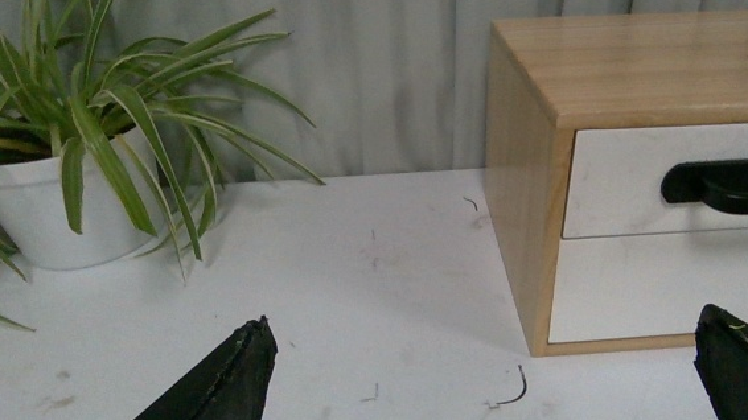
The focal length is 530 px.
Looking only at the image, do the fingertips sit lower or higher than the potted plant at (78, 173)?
lower

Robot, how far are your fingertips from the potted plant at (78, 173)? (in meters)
about 0.396 metres

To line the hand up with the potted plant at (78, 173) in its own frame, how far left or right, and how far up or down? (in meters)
left: 0.265 metres, down: 0.109 metres

